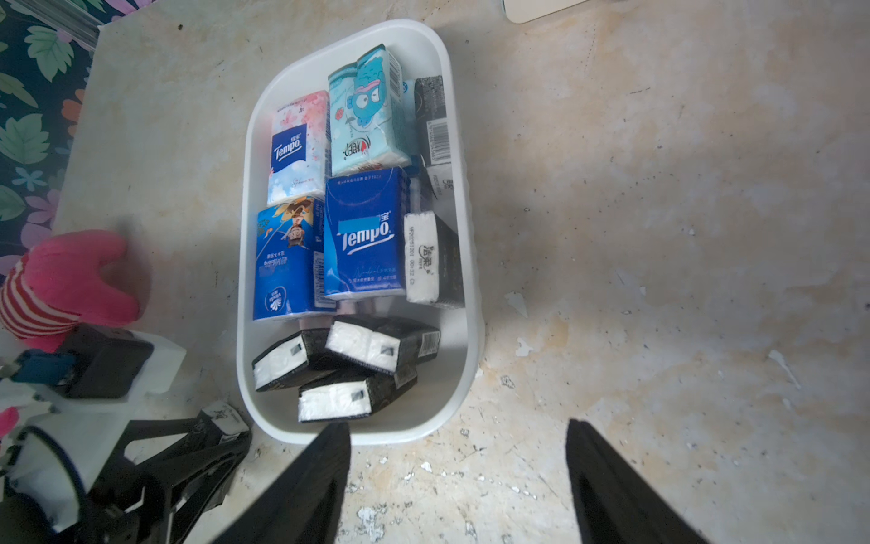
For alignment with the blue packet at (288, 280), what lateral step should the arm take? [centimetres] Just the number. Use signs: + is right.
-10.1
By how much should the gripper move forward to bring its tips level with the blue packet at (288, 280)? [centimetres] Just the number.
10.7
